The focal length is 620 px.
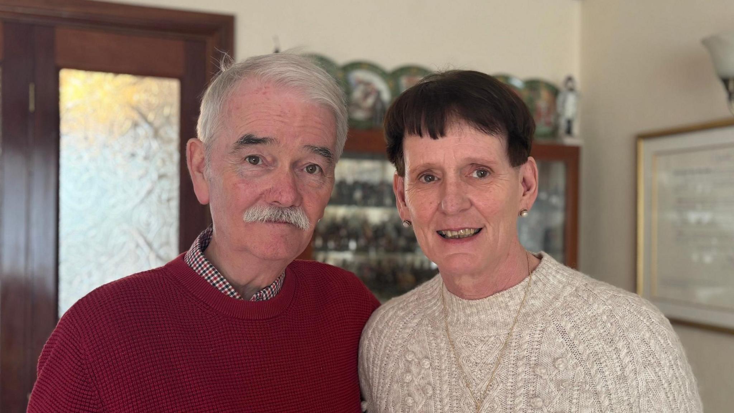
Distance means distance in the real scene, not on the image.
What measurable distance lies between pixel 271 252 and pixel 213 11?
7.26ft

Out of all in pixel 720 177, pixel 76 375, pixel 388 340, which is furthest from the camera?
pixel 720 177

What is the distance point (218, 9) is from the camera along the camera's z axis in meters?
3.25

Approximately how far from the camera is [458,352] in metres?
1.43

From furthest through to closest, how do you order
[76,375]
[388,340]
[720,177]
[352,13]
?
[352,13]
[720,177]
[388,340]
[76,375]

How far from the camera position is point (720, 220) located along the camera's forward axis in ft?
9.45

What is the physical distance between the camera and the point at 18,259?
9.88ft

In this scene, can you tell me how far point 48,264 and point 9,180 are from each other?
44 cm

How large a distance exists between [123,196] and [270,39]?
1137 mm

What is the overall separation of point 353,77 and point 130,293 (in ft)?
7.79

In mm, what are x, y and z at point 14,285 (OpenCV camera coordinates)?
(-1701, 380, 3002)

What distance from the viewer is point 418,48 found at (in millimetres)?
3688

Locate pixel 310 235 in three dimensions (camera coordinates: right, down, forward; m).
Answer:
(-0.14, 0.07, 1.53)

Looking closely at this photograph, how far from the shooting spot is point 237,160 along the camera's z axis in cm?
144

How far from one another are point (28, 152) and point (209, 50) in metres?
1.02

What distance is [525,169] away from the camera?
143 cm

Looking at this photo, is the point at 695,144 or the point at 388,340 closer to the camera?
the point at 388,340

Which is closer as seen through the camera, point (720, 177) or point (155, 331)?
point (155, 331)

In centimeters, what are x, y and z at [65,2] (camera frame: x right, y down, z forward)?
(-143, -97, 295)

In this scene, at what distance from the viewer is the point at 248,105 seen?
1.44 m

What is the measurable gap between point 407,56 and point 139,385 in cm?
280

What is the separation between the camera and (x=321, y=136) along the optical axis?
1.49 metres

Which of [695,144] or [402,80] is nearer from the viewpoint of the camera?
[695,144]
